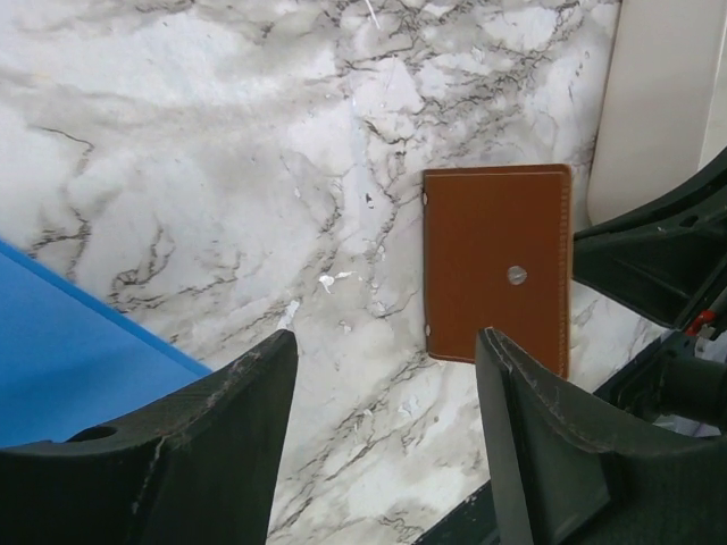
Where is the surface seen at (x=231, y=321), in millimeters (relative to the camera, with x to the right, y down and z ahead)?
(-55, 21, 213)

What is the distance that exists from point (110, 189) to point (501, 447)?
0.512 feet

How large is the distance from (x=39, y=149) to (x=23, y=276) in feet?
0.136

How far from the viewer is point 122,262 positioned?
187mm

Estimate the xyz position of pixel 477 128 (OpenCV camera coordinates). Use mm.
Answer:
(68, -85, 287)

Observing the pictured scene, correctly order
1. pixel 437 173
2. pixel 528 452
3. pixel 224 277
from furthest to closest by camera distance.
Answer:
1. pixel 437 173
2. pixel 224 277
3. pixel 528 452

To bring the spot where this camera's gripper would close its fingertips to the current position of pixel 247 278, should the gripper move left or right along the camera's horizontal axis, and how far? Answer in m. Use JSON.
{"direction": "left", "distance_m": 0.057}

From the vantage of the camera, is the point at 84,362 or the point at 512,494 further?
the point at 84,362

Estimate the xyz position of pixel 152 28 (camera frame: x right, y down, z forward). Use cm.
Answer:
(-7.5, -8.7, 18.4)

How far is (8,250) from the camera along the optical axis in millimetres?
166

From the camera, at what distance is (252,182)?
211mm

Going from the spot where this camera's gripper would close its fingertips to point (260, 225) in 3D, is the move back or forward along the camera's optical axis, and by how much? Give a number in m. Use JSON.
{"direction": "forward", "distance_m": 0.067}

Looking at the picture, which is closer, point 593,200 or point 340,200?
point 340,200

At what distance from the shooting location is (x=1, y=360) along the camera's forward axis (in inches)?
6.55

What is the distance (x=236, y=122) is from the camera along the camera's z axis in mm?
205

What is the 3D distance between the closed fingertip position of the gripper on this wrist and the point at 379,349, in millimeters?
115

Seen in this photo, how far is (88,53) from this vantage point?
0.174 meters

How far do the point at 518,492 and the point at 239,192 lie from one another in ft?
0.524

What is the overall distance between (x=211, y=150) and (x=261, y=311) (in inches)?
2.75

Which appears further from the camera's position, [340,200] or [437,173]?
[437,173]

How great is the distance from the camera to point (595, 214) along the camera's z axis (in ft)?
1.178

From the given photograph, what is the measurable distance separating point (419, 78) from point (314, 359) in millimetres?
154

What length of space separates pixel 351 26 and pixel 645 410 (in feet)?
1.447

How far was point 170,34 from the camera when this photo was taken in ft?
0.614

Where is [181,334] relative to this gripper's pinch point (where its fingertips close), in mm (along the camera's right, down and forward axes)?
(-79, 4, 53)

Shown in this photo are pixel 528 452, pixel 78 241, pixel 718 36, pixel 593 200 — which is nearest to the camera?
pixel 528 452

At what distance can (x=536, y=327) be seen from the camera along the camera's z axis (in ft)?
0.743
